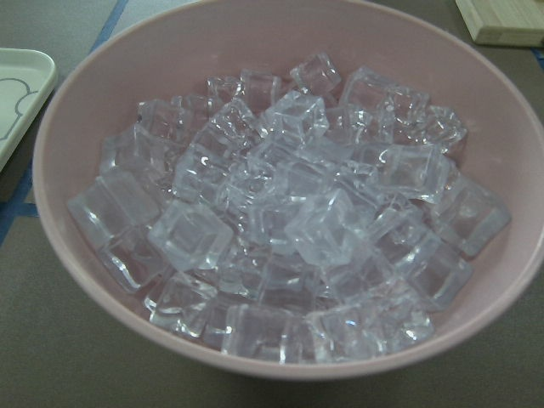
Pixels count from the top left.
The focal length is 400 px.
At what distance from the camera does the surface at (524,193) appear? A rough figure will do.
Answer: 0.16 metres
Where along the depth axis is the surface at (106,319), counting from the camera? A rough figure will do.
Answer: 0.21 metres
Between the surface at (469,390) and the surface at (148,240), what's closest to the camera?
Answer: the surface at (148,240)
